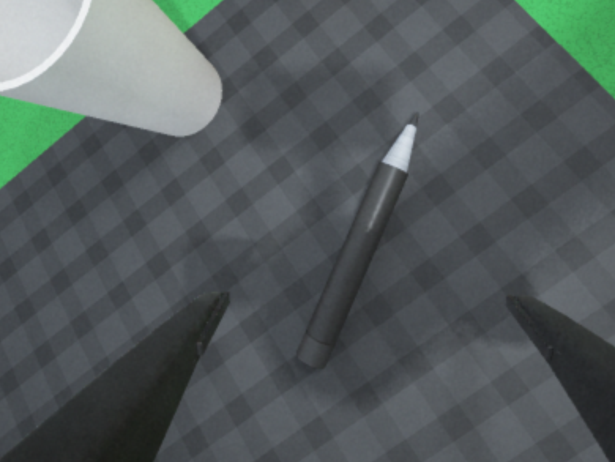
<question>If I'm looking through this camera, how far away is the cup at x=37, y=5? Round it.</question>
<answer>About 19 centimeters.</answer>
<question>Which sits in front relative to the camera, point x=204, y=62 or point x=541, y=256?</question>
<answer>Point x=541, y=256.</answer>
<question>Find the distance between the marker at x=357, y=253 and the camera. Round it.</question>
<answer>About 21 centimeters.</answer>
<question>how far away is point x=242, y=13 from the camera in this shot
Round it.</question>
<answer>About 25 centimeters.</answer>
